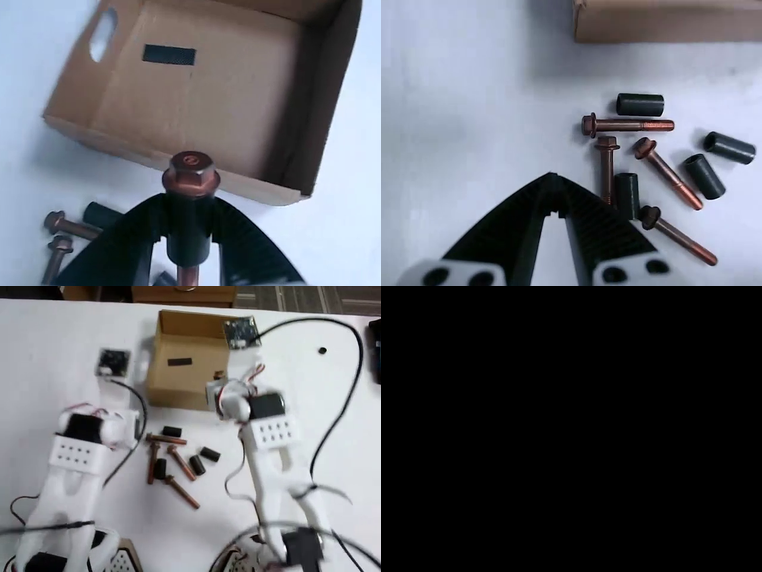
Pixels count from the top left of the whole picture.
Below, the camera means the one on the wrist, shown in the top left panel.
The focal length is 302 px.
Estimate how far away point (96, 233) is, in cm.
24.7
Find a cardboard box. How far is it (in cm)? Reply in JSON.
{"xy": [201, 101], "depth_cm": 27.7}
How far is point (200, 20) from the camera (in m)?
0.296
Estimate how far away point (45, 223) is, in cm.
24.5
